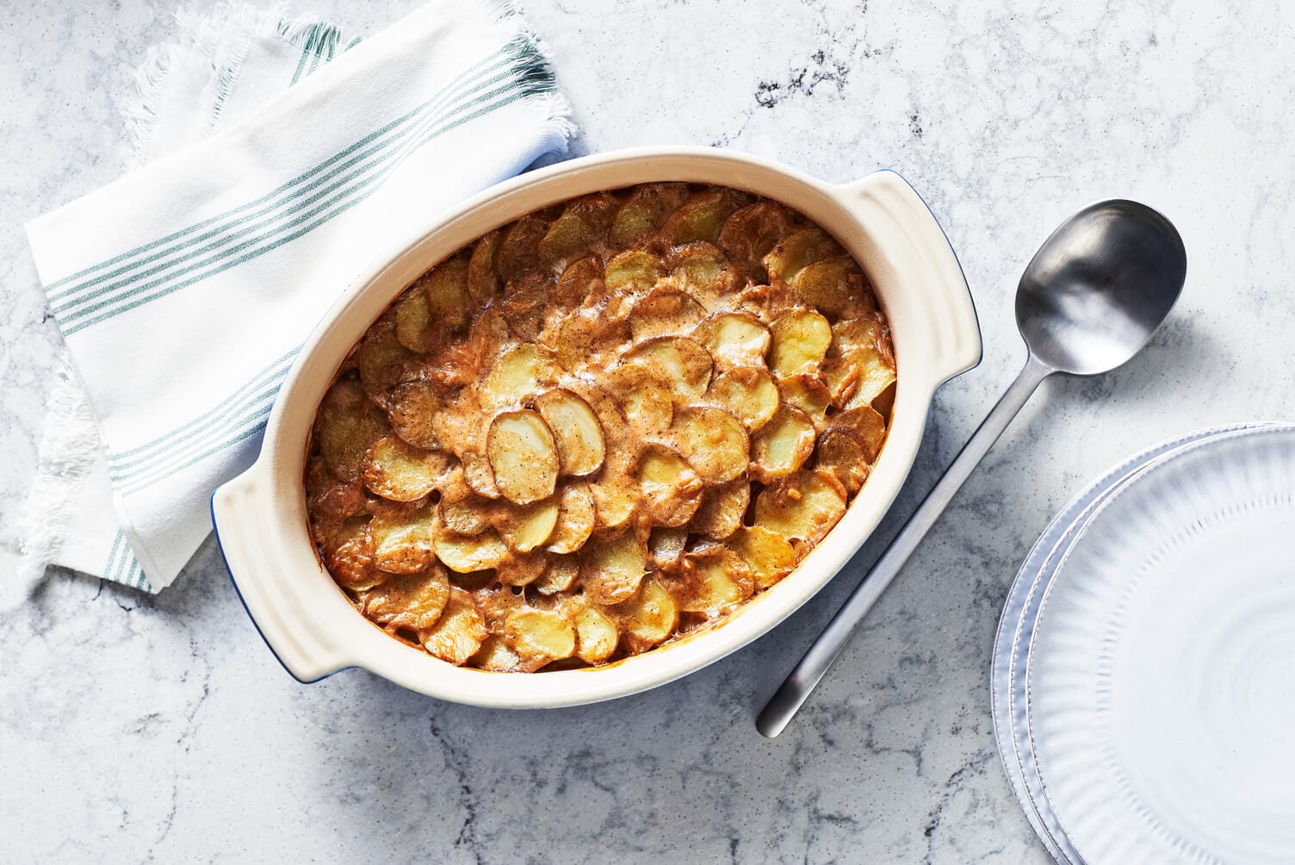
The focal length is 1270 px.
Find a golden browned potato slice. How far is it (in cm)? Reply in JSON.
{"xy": [347, 429], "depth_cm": 57.3}
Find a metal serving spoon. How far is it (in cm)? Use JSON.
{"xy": [1062, 336], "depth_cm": 60.8}
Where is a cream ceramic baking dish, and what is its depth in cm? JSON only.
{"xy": [279, 469], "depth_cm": 54.7}
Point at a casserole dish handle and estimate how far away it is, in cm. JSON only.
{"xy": [269, 579], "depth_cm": 53.9}
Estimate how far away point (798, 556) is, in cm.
57.4
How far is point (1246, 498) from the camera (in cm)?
57.9
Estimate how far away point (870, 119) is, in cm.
62.7
